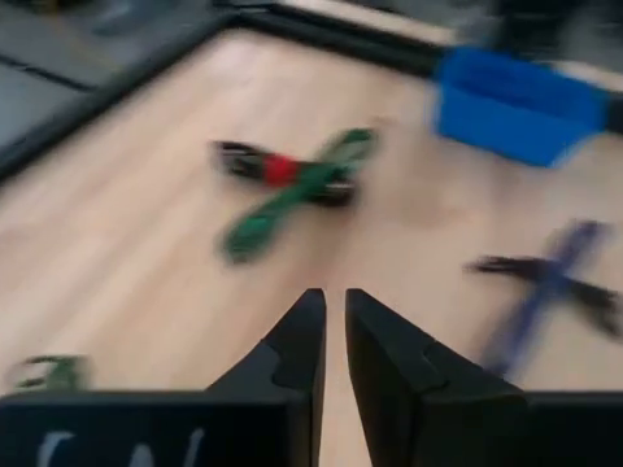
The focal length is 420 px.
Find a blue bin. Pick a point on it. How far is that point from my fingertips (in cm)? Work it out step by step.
Where the fingertips would meet: at (338, 310), depth ≈ 11.0 cm
Blue bin: at (519, 110), depth ≈ 38.6 cm
Ahead = object depth − fingertip depth = 38.6 − 11.0 = 27.6 cm
Right of the fingertips ≈ 19.4 cm
Down from the fingertips ≈ -13.6 cm
Total distance = √(ahead² + right² + down²) = √(27.6² + 19.4² + (-13.6)²) = 36.4 cm
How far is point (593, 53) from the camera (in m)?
2.861
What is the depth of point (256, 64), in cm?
52.2
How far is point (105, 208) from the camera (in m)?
0.336
